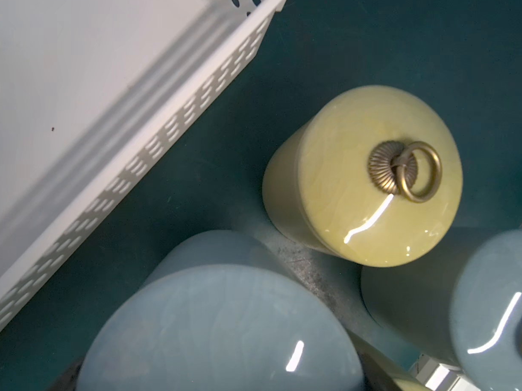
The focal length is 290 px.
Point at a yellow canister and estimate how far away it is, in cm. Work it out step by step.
Location: (364, 175)
Endpoints: (338, 255), (396, 89)
Size in the image = sqrt((396 - 338)**2 + (255 - 89)**2) = 176 px
Physical size ~ 7.7 cm
Distance from the camera = focal length * physical size / size in the image = 290 * 7.7 / 176 = 12.7 cm
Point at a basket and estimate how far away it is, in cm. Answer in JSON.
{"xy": [111, 18], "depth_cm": 20.2}
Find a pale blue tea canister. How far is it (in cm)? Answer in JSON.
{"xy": [495, 303], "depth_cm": 13.2}
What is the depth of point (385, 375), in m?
0.08
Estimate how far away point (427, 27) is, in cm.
22.9
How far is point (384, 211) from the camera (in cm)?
12.3
